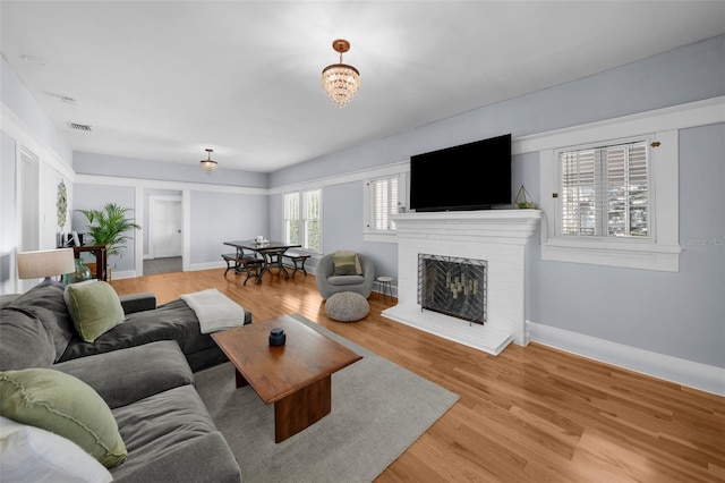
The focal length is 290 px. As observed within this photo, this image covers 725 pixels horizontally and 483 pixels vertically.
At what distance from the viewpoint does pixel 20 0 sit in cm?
193

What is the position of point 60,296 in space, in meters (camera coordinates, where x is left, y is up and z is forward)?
(2.21, -0.40, 2.12)

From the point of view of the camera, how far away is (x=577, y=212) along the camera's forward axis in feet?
9.61

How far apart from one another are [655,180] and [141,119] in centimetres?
607

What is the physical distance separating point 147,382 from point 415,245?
3240 millimetres

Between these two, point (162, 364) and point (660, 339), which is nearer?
point (162, 364)

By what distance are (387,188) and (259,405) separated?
3750 millimetres

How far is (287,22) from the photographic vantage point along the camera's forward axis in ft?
6.98

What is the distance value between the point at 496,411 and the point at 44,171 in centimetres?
594

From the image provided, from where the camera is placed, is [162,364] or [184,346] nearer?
[162,364]

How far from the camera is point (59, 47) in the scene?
8.04 feet

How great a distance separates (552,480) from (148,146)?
284 inches

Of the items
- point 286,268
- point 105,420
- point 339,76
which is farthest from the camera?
point 286,268

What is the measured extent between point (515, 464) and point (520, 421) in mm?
389

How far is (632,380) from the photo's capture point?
2.43 m

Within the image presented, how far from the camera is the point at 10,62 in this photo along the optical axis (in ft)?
8.80

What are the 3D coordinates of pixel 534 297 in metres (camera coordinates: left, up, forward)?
(-1.89, -0.62, 3.19)

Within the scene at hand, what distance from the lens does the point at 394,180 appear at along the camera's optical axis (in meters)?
4.82

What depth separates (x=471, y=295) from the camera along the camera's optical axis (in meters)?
3.57

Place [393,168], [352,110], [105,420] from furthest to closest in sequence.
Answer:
[393,168], [352,110], [105,420]

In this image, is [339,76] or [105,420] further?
[339,76]

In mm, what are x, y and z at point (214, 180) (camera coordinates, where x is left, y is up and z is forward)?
(3905, 1601, 7633)

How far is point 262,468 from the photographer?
1.54 meters
